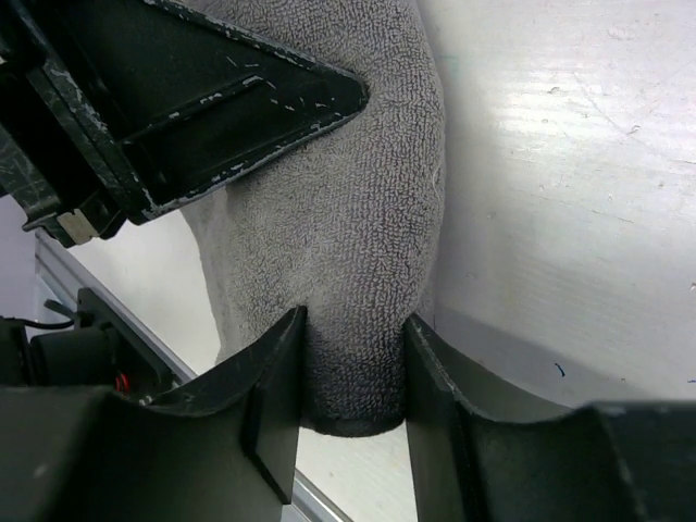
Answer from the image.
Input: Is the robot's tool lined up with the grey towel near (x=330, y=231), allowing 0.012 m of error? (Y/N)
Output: N
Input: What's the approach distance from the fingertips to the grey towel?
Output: 0.020 m
